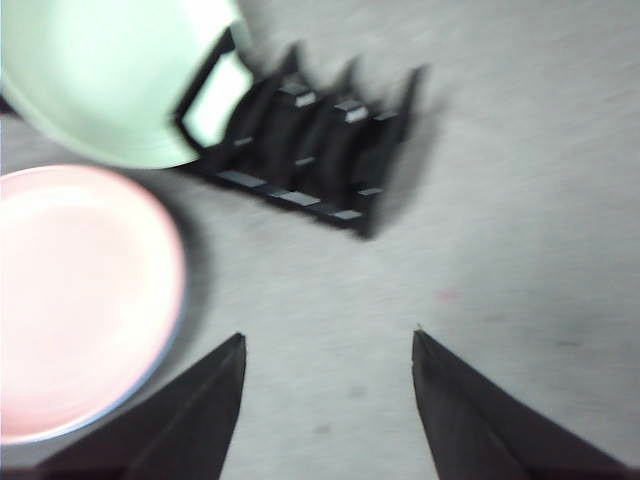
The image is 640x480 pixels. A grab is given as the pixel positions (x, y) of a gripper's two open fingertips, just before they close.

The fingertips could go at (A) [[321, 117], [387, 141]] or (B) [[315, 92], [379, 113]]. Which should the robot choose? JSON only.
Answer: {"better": "B", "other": "blocked"}

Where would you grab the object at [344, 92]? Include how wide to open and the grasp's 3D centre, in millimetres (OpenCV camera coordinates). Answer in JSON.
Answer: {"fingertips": [[328, 98], [363, 110]], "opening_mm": 30, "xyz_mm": [15, -107, 360]}

